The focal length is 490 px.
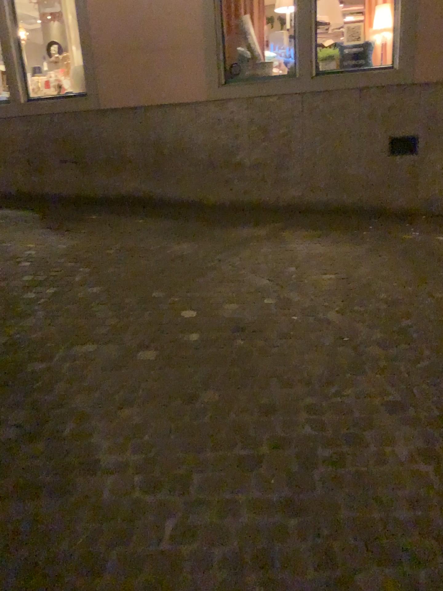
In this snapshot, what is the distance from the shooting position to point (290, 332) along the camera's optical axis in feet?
9.33

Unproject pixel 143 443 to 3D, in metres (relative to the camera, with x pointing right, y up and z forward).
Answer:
(-0.31, -0.61, 1.95)

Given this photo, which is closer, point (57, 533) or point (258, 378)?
point (57, 533)

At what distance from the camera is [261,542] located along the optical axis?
1.51 m

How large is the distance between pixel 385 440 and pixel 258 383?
64 cm

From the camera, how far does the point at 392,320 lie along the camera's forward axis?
9.66 feet

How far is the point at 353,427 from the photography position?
2.02 meters

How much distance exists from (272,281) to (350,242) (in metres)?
1.22

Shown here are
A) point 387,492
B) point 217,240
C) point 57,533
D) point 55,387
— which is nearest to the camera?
point 57,533

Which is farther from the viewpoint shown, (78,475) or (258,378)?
(258,378)

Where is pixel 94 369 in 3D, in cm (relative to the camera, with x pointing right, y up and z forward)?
(-64, -41, 248)

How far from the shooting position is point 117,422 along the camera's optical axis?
2076mm

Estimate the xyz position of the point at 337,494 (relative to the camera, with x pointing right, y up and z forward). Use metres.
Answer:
(0.40, -0.71, 1.69)

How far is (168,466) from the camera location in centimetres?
182

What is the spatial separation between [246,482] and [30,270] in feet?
9.03

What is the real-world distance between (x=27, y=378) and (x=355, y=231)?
3463 millimetres

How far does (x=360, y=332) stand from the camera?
2.83 meters

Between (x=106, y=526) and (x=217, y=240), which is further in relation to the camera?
(x=217, y=240)

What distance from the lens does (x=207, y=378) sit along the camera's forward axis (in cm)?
238

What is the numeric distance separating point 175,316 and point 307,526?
5.60 feet

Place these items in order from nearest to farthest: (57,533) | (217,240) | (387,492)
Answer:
(57,533), (387,492), (217,240)

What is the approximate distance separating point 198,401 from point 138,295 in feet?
4.43

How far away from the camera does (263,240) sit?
464 centimetres
